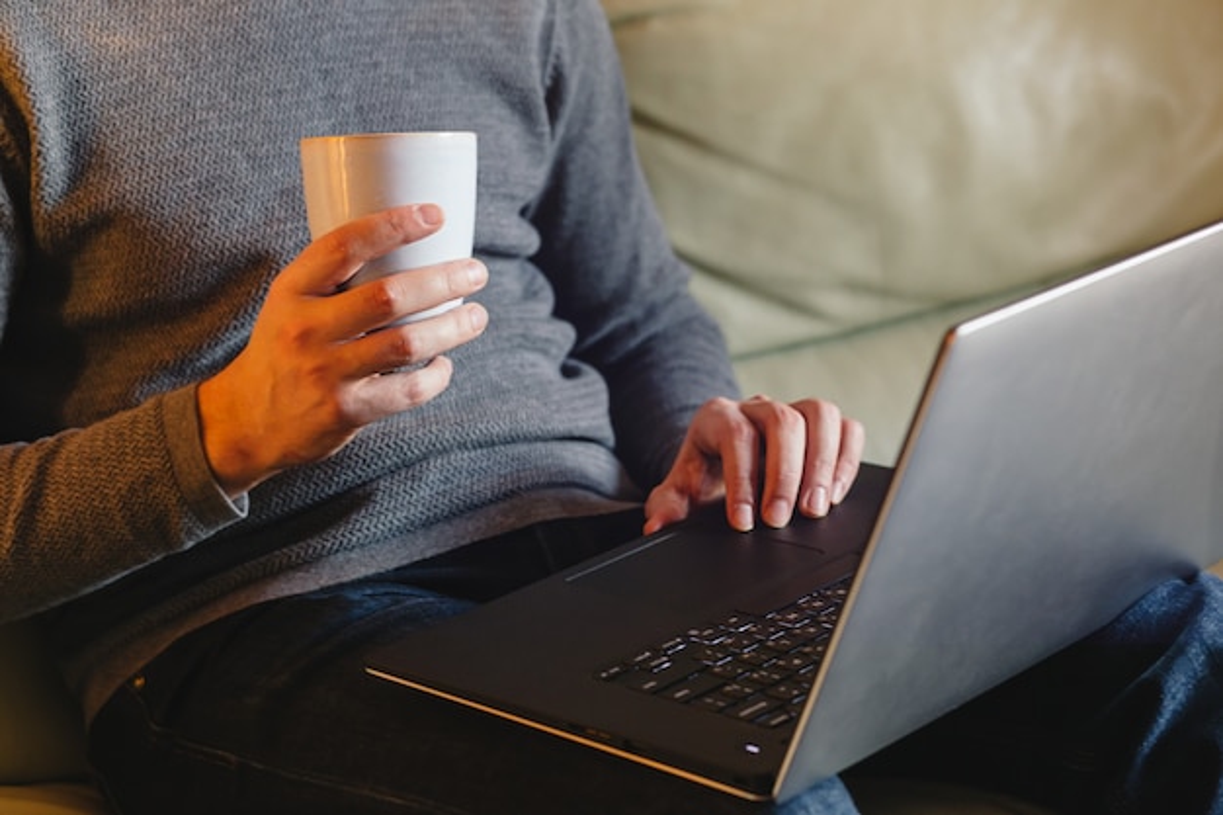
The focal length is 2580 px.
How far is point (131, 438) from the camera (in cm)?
137.1
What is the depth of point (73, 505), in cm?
138.1
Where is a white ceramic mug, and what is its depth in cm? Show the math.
Location: (389, 186)
Opposite edges: (301, 161), (473, 217)
Size in pixels = sqrt((473 - 301)^2 + (217 - 161)^2) = 181 px
True size ≈ 8.8 cm
Depth = focal length * true size / size in pixels = 2580 * 8.8 / 181 = 125.4 cm
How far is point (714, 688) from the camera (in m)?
1.252
